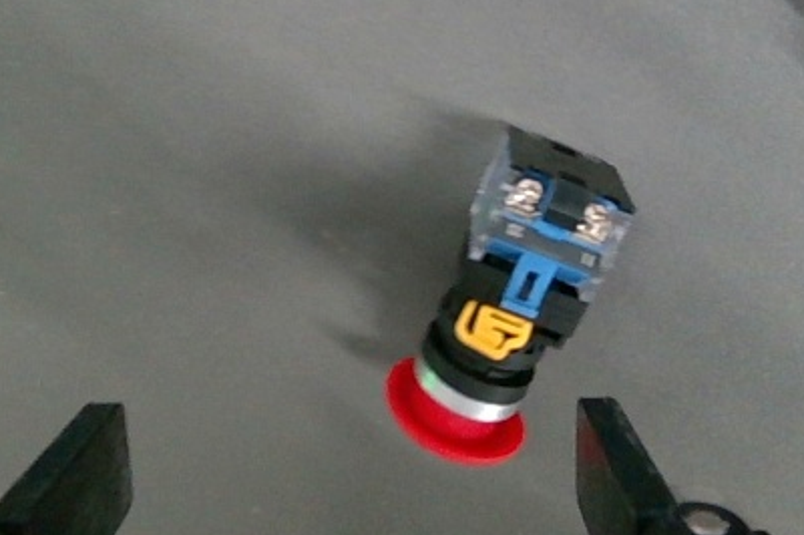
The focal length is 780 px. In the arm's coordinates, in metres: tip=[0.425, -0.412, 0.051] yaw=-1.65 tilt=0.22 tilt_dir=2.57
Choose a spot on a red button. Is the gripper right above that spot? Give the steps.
Red button: at (529, 268)
Going straight down, the gripper lands at: (388, 322)
Offset right in the picture ≈ 0.036 m
Offset up in the picture ≈ 0.034 m
Picture right, in the arm's axes = (cos(yaw), sin(yaw)) = (cos(-1.65), sin(-1.65)) = (-0.079, -0.997)
Picture up, in the arm's axes = (-sin(yaw), cos(yaw)) = (0.997, -0.079)
Move = offset right * picture right + offset up * picture up = 0.036 * (-0.079, -0.997) + 0.034 * (0.997, -0.079) = (0.031, -0.039) m
New position = tip + move = (0.425, -0.412) + (0.031, -0.039) = (0.456, -0.451) m
Distance to move = sqrt(0.031^2 + (-0.039)^2) = 0.050 m
Lined up (within 0.02 m)? 0.050 >= 0.02, so no
